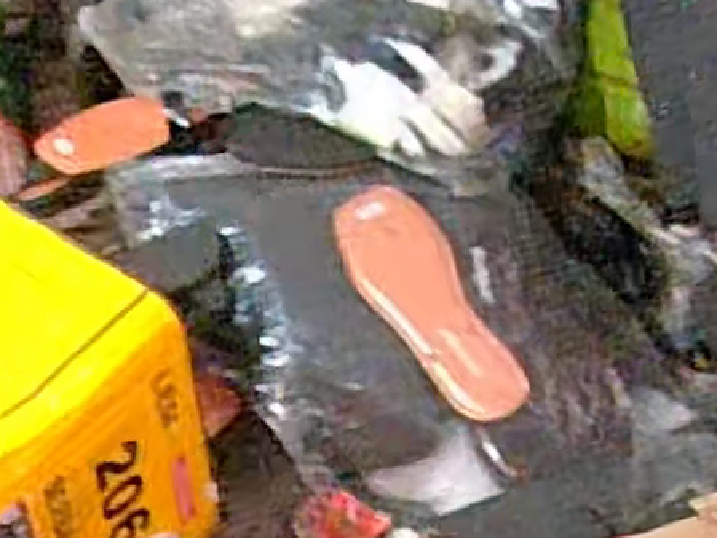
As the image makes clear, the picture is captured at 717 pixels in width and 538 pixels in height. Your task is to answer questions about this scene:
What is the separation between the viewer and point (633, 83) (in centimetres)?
116.2

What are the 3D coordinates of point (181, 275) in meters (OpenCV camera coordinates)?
(-0.151, 0.005, 0.999)

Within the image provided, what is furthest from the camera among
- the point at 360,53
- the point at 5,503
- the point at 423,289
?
the point at 360,53

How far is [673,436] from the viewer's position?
0.922 metres

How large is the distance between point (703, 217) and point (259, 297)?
0.438m

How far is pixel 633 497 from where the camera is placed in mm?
871

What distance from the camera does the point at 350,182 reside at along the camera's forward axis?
40.62 inches

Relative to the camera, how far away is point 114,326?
67.2cm

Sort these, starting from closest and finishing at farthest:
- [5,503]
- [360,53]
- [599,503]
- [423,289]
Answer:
1. [5,503]
2. [599,503]
3. [423,289]
4. [360,53]

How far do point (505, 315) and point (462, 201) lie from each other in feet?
0.408

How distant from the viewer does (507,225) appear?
1032mm

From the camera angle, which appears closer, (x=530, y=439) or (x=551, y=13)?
(x=530, y=439)

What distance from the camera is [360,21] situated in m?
1.120

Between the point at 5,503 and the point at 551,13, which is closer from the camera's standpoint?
the point at 5,503

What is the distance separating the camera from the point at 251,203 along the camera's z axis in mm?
1022

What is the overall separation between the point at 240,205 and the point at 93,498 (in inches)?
15.02

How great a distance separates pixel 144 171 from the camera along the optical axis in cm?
106.2

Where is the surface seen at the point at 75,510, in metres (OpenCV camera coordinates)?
(-0.168, 0.144, 0.690)

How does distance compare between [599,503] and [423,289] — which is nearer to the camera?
[599,503]

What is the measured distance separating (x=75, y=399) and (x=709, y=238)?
26.82 inches

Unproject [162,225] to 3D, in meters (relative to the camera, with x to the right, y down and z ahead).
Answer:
(-0.174, -0.038, 1.033)

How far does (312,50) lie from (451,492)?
436 millimetres

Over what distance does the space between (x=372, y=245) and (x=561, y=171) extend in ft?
0.634
